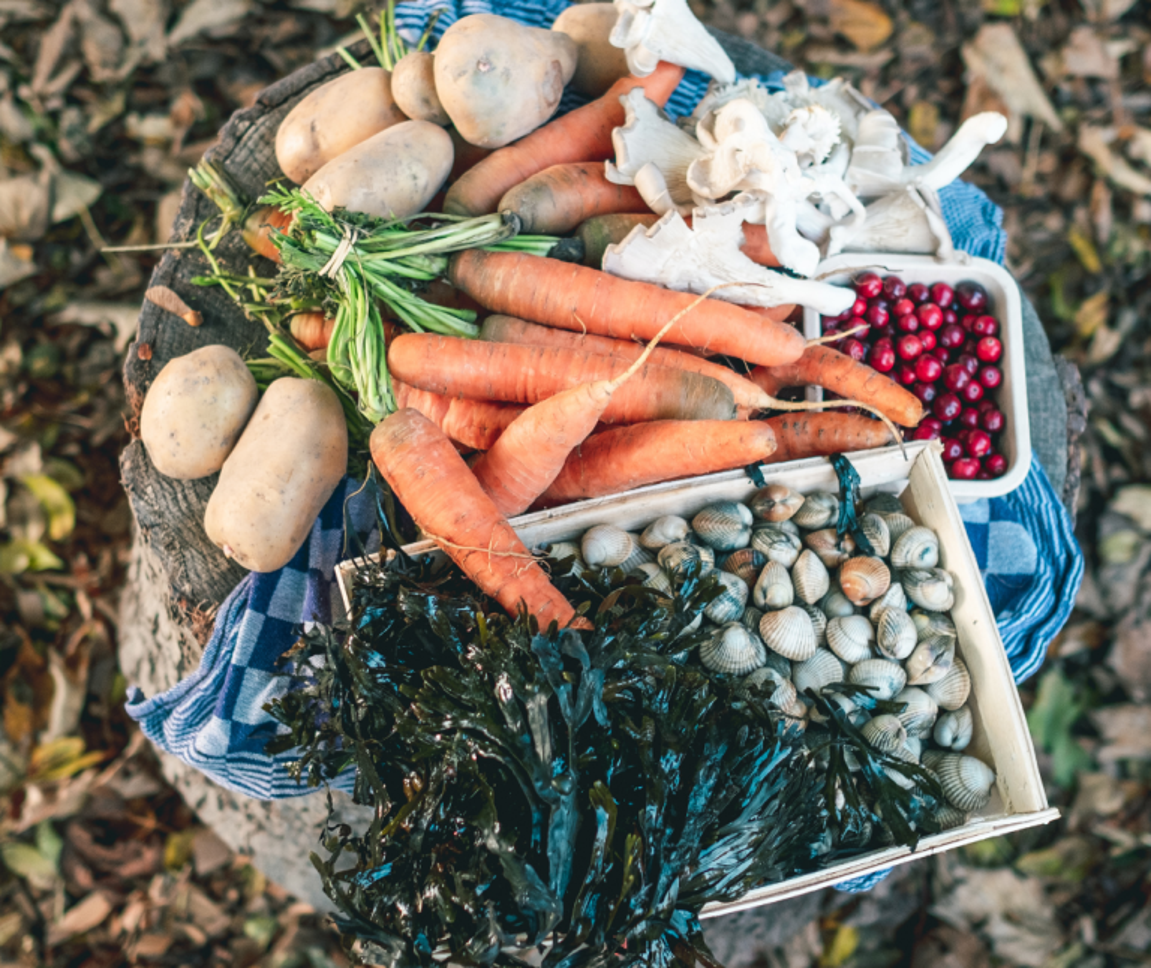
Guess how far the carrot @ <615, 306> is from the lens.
It's roughly 55 cm from the lens.
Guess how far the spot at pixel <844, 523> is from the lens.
It's roughly 52 cm from the lens.
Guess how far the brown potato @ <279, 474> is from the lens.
It's roughly 51 cm from the lens.
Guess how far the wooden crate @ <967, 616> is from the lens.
It's roughly 50 cm from the lens.
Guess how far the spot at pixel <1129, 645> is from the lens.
It's roughly 72 cm from the lens.
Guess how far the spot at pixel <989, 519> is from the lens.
It's roughly 59 cm from the lens.
